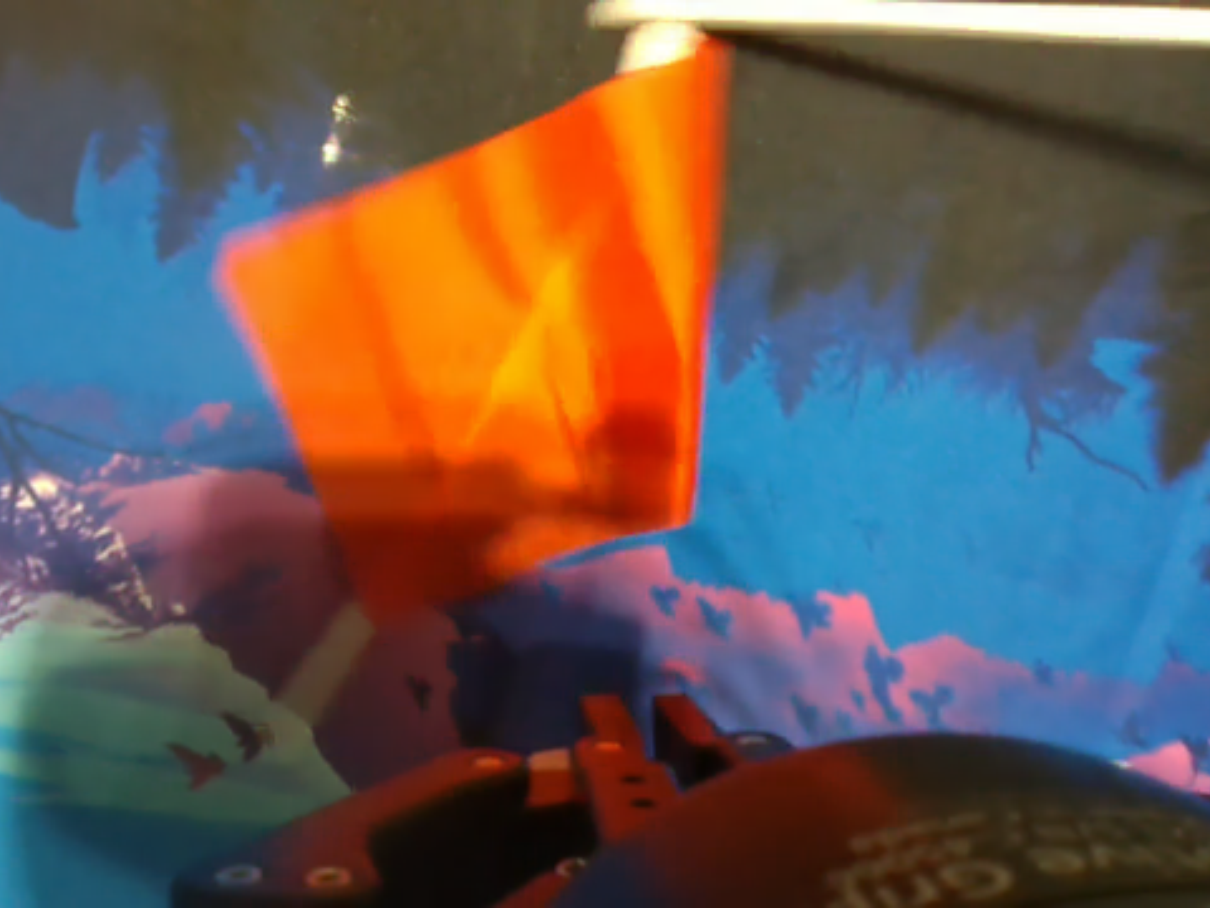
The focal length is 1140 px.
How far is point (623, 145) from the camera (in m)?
0.377
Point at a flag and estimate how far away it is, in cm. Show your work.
Pixel: (495, 329)
Endpoints: (301, 448), (714, 273)
Apparent size = √((714 - 301)² + (448 - 273)²) = 449 px
Real size ≈ 15.2 cm
Depth = focal length · real size / apparent size = 1140 · 15.2 / 449 = 38.6 cm
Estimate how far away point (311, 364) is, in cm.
37.8
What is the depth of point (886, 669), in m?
0.416
